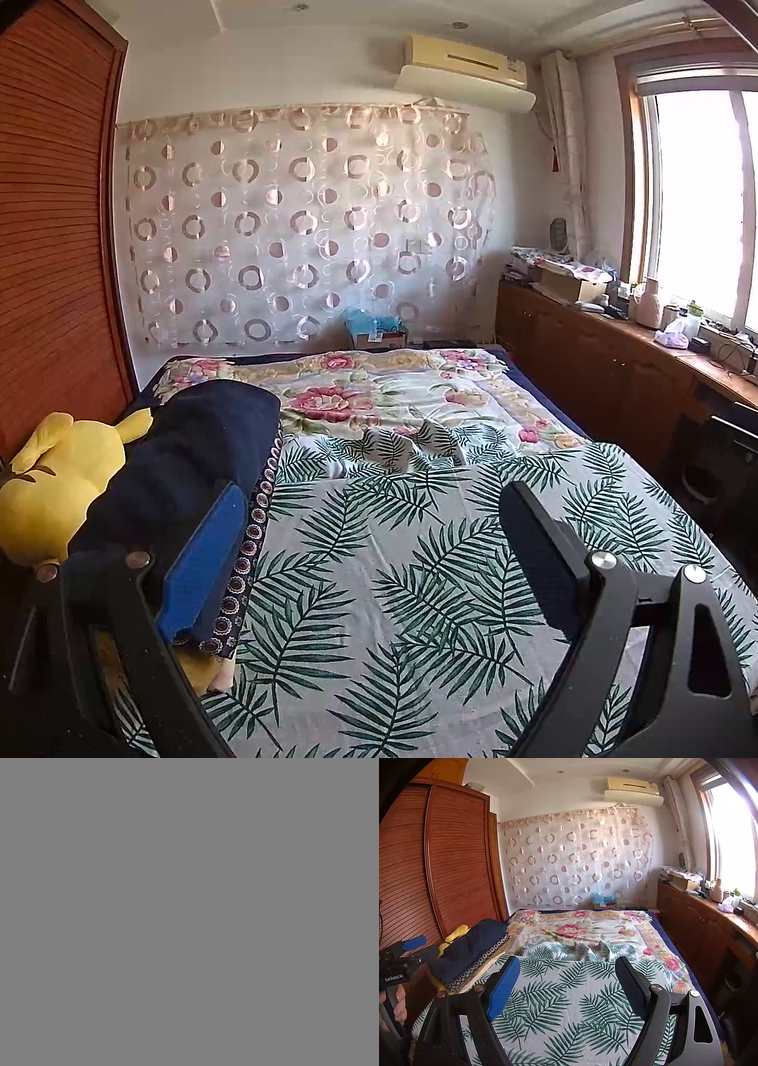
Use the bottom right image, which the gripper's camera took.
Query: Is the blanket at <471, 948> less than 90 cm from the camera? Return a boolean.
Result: True
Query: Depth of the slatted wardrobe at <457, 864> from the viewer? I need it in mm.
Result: 786
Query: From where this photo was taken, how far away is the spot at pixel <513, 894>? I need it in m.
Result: 2.24
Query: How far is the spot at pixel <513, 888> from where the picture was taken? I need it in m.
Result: 2.20
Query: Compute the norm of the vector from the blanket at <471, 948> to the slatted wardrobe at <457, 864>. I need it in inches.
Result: 32
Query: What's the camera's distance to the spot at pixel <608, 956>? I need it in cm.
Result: 79
